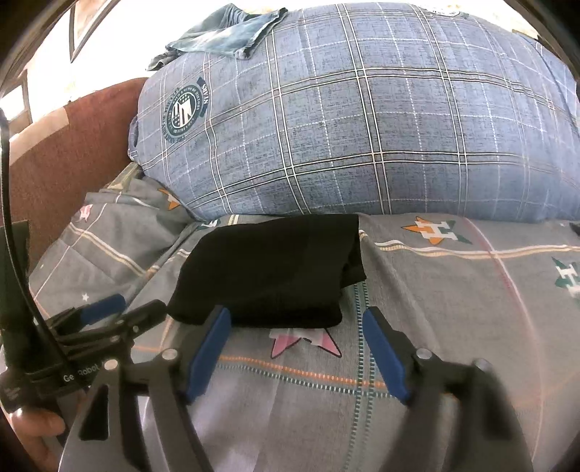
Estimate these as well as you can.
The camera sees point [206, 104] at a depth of 377 mm.
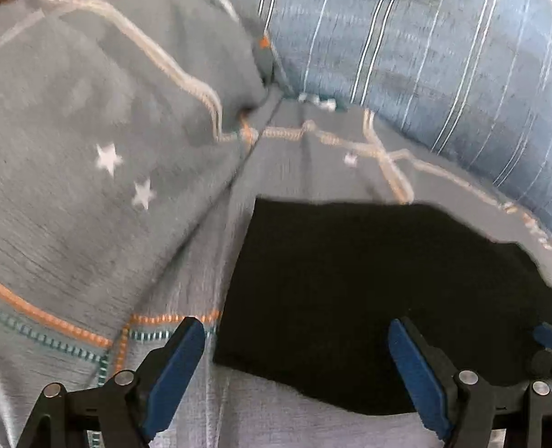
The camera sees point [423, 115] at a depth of 363 mm.
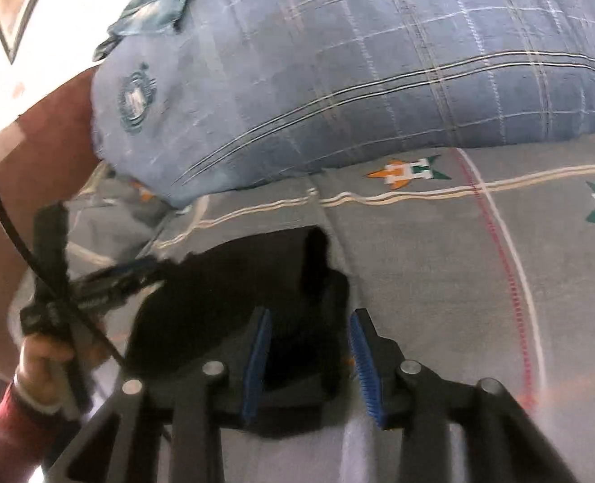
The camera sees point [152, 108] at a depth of 470 mm.
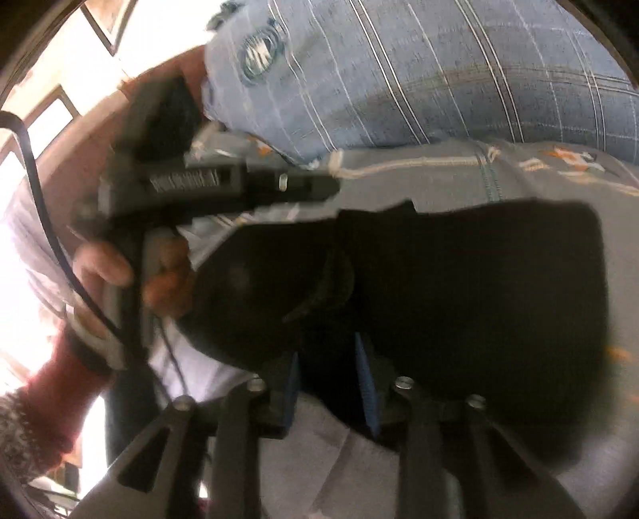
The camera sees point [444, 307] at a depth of 112 mm.
